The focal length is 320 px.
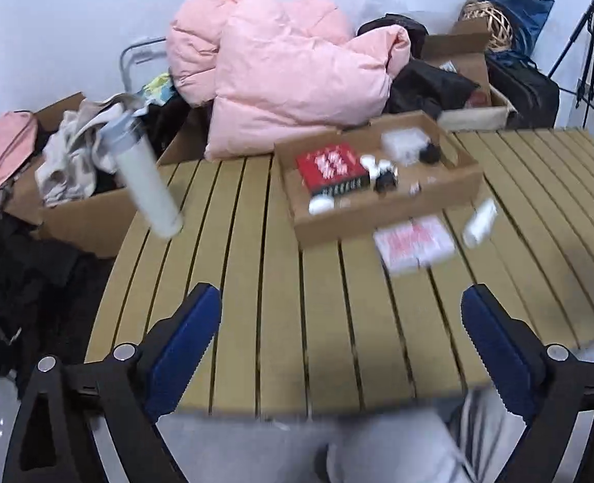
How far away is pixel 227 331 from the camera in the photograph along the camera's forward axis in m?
0.40

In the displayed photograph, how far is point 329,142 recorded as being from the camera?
0.57 metres

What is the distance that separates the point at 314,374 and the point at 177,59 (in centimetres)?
74.1

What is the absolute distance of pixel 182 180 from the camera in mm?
644

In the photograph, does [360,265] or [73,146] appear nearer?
[360,265]

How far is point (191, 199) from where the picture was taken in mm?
596

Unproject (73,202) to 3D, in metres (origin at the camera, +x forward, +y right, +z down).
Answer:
(0.655, -0.575, -0.074)

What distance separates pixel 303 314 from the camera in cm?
40.5

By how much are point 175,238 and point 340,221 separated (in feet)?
0.95

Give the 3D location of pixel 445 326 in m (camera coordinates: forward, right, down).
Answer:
(0.355, 0.180, 0.111)

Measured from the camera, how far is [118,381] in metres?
0.06

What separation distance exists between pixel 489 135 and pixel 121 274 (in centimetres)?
80.5

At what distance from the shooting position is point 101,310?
17.55 inches

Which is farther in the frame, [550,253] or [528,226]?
[528,226]

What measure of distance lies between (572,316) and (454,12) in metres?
1.06

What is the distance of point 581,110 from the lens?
2.932 ft

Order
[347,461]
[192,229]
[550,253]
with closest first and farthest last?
[347,461] → [550,253] → [192,229]

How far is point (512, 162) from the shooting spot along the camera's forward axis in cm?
52.0

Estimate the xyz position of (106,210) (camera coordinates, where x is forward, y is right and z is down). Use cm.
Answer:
(66.7, -46.7, -5.9)

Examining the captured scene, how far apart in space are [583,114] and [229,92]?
1.50 metres

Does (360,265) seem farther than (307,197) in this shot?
No

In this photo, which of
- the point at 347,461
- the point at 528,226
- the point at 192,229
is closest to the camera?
the point at 347,461

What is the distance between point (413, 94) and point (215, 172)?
0.48 metres
